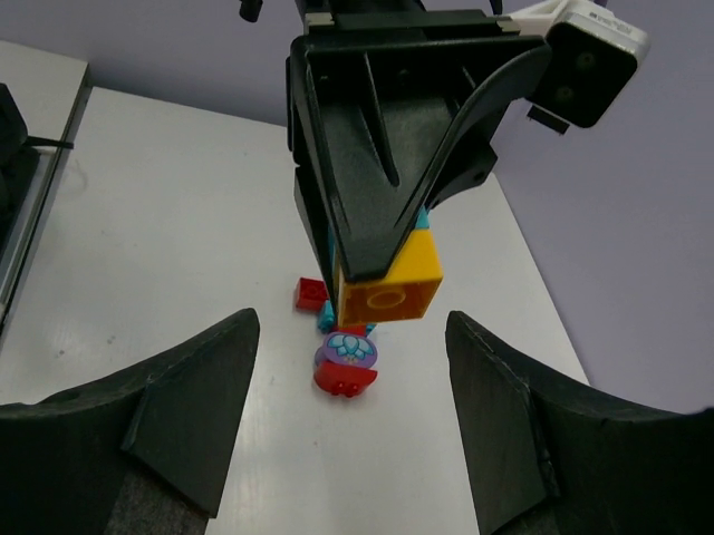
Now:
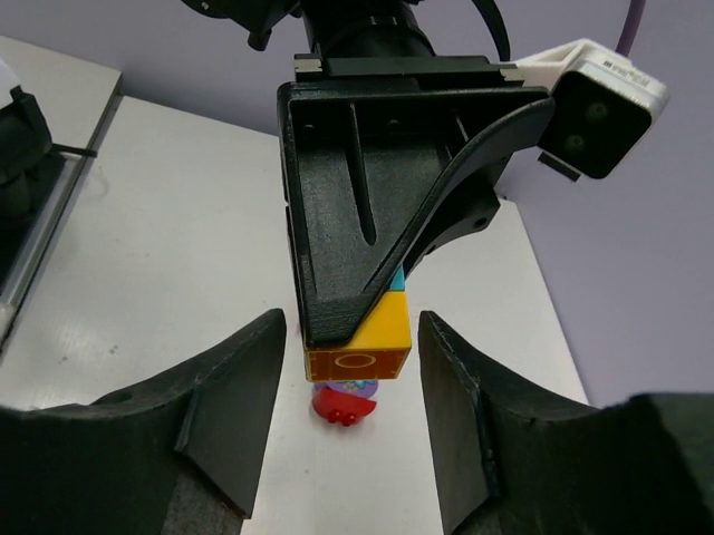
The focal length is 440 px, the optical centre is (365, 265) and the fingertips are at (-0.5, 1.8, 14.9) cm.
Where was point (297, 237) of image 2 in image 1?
[325, 182]
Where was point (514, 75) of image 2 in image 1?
[510, 26]
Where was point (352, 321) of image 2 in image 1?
[386, 255]
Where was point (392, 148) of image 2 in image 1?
[402, 99]
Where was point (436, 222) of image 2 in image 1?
[448, 168]
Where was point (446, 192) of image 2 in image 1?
[459, 136]
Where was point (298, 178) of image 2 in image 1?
[322, 126]
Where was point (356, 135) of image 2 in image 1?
[371, 84]
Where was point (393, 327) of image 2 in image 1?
[422, 261]
